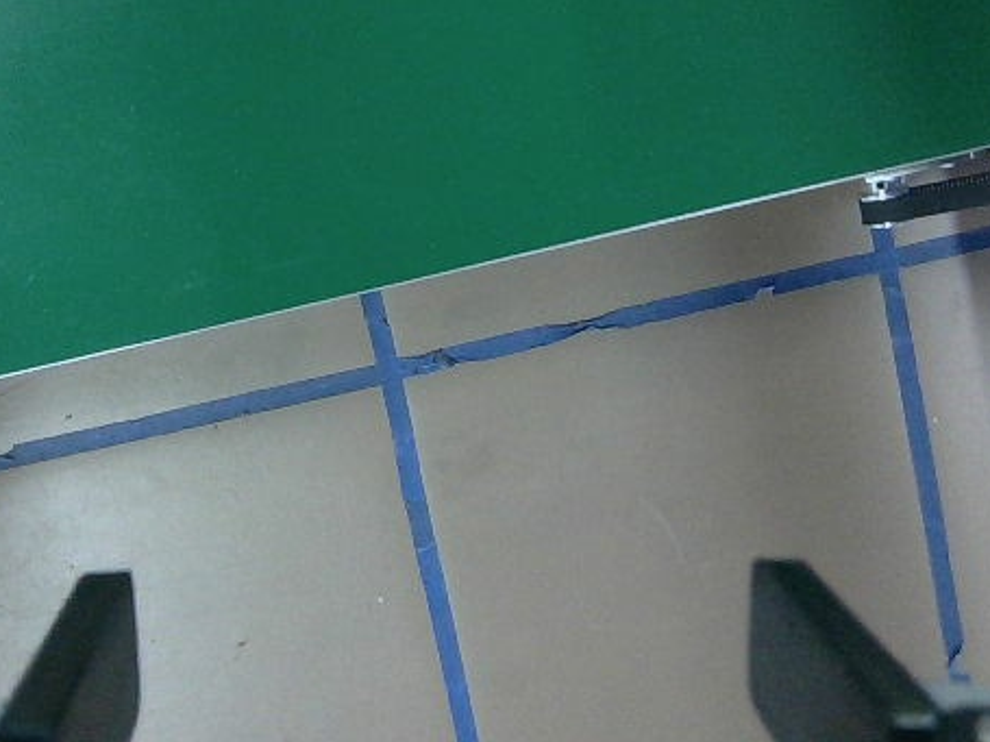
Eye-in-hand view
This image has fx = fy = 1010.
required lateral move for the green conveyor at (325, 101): left
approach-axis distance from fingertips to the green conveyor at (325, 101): 0.24 meters
